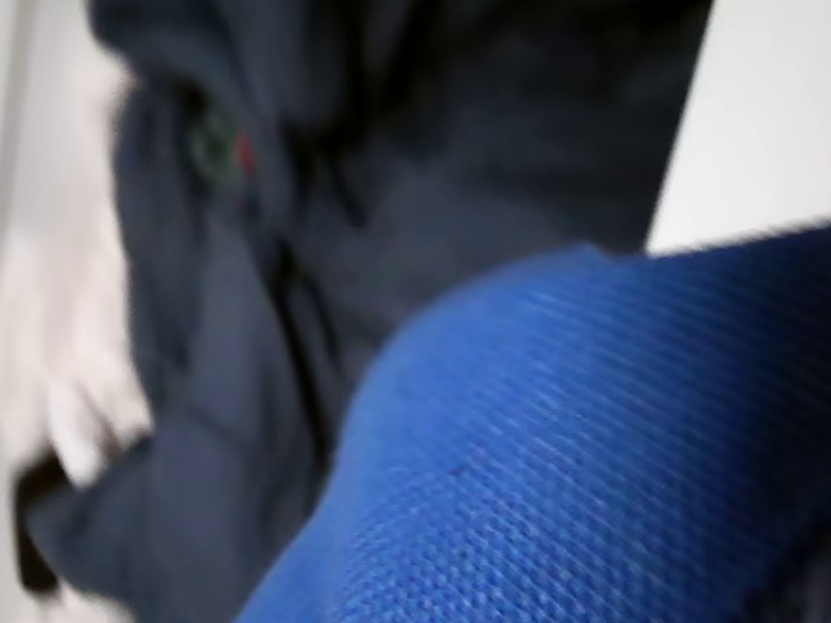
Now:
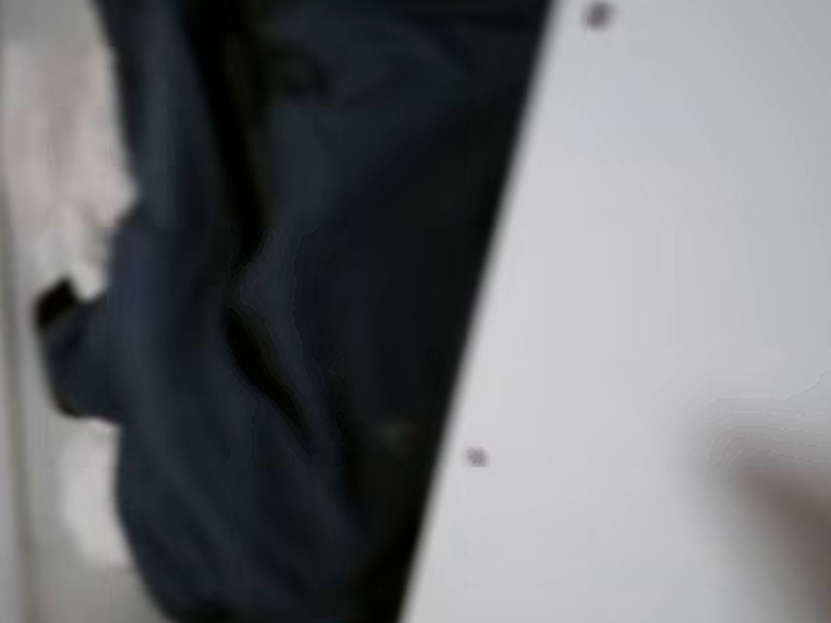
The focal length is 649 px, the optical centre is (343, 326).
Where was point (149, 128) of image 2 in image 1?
[226, 336]
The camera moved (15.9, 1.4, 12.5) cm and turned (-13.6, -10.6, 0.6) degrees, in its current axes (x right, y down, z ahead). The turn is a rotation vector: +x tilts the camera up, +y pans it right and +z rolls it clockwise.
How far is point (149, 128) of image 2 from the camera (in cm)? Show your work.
In image 1: (226, 336)
Lens distortion: small
Without the rotation = (226, 336) rotated by (13.6, 10.6, -0.6) degrees = (346, 181)
Shift in x = 346 - 149 = 197 px
Pixels from centre = 346 - 343 = 3 px
Depth = (focal length × move right - pixels from centre × move ahead) / shift = (649 × 15.9 - 3 × 12.5) / 197 = (10319.1 - 37.5) / 197 = 10281.6 / 197 = 52.2 cm
